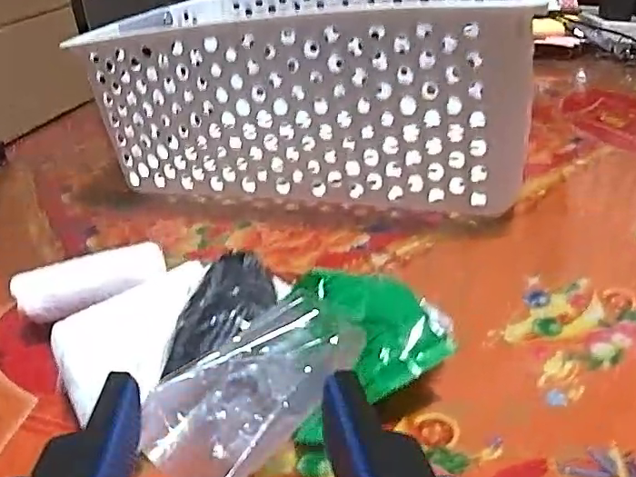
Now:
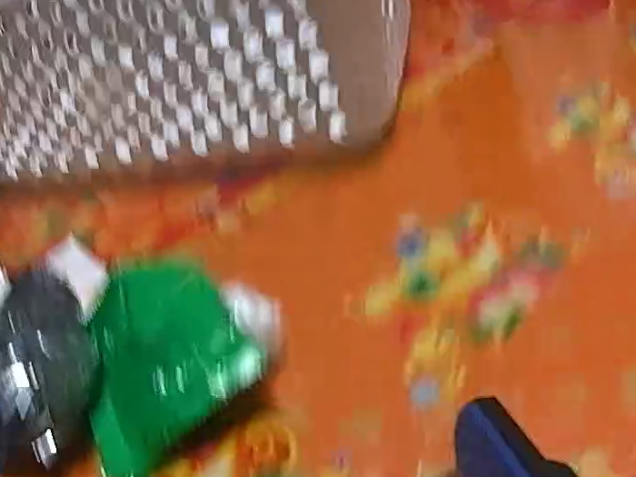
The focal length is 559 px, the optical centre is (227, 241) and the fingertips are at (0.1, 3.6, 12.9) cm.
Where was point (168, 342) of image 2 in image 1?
[375, 331]
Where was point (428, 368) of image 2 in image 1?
[556, 383]
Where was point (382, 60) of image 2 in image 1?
[521, 151]
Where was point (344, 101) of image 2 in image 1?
[490, 180]
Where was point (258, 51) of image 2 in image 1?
[433, 125]
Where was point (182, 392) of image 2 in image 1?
[387, 371]
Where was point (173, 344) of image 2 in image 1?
[382, 333]
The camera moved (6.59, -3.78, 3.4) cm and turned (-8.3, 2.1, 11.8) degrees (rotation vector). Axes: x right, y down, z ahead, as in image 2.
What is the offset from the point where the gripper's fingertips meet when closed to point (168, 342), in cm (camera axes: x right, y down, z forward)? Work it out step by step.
In image 1: (375, 331)
Lens distortion: small
With the camera's turn undone = (375, 331) rotated by (8.3, -2.1, -11.8) degrees = (359, 220)
Disparity in x = 359 - 168 = 191 px
Pixels from centre = 359 - 227 = 132 px
Depth = (focal length * move right - pixels from centre * move ahead) / disparity = (559 * 6.59 - 132 * 3.4) / 191 = (3683.81 - 448.8) / 191 = 3235.01 / 191 = 16.9 cm
Right of the camera = (x - centre x) * depth / focal length = (168 - 227) * 16.9 / 559 = -1.8 cm
Down from the camera = (y - centre y) * depth / focal length = (342 - 241) * 16.9 / 559 = 3.1 cm
Offset = (right, down, depth) - fingertips = (-1.8, 3.1, 16.9) - (0.1, 3.6, 12.9) = (-1.9, -0.5, 4.0) cm
Is that point where the fingertips would close? no
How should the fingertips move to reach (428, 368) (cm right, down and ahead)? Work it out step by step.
In image 1: (556, 383)
Lens distortion: significant, but it mostly cancels in the depth
With the camera's turn undone = (556, 383) rotated by (8.3, -2.1, -11.8) degrees = (537, 233)
Disparity in y = 233 - 368 = -135 px
Pixels from centre = 233 - 241 = -8 px
Depth = (focal length * move down - pixels from centre * move ahead) / disparity = (559 * (-3.78) - (-8) * 3.4) / (-135) = (-2113.02 - (-27.2)) / (-135) = -2085.82 / (-135) = 15.5 cm
Right of the camera ≈ 5.9 cm
Down from the camera ≈ 3.7 cm
Offset = (right, down, depth) - fingertips = (5.9, 3.7, 15.5) - (0.1, 3.6, 12.9) = (5.8, 0.1, 2.6) cm
Is that point where the fingertips would close? no
